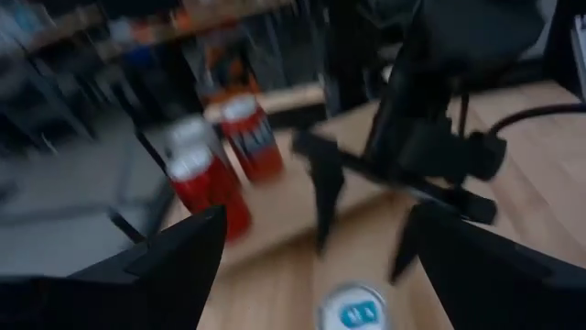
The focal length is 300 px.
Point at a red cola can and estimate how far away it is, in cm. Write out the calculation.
Location: (204, 184)
Edge pixels: (188, 209), (232, 179)
Size in pixels = sqrt((232 - 188)**2 + (209 - 179)**2) = 53 px
Physical size ~ 6.1 cm
Distance = focal length * physical size / size in pixels = 300 * 6.1 / 53 = 34.5 cm
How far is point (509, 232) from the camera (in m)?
0.35
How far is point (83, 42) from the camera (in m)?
2.90
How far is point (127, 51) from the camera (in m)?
2.78
